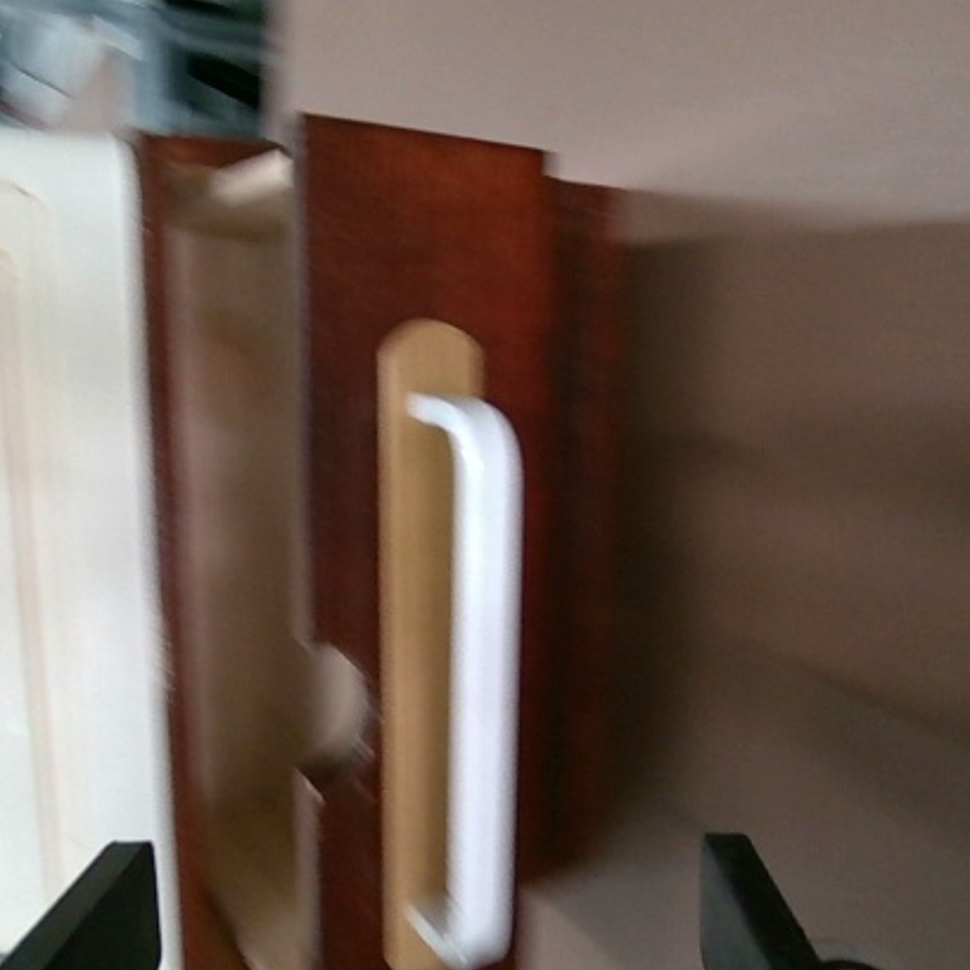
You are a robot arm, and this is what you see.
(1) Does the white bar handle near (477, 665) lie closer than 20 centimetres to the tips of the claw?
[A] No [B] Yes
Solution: B
